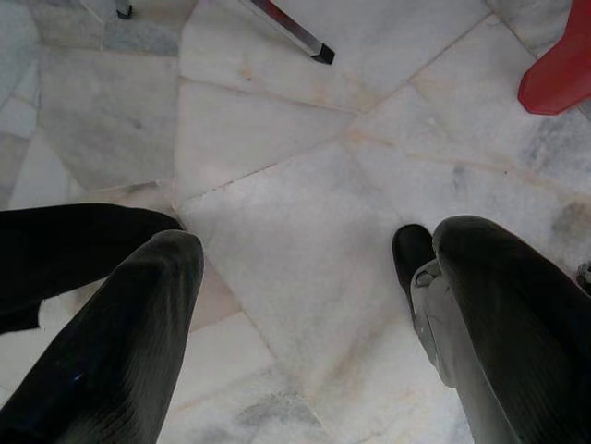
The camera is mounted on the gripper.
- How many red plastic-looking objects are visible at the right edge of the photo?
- One
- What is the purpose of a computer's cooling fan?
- A cooling fan moves air through the computer in order to carry heat away from its components.
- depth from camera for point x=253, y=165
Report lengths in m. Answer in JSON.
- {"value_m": 0.665}
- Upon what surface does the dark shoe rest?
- The dark shoe rests on the stone floor.
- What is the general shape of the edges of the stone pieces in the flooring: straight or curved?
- Mostly straight
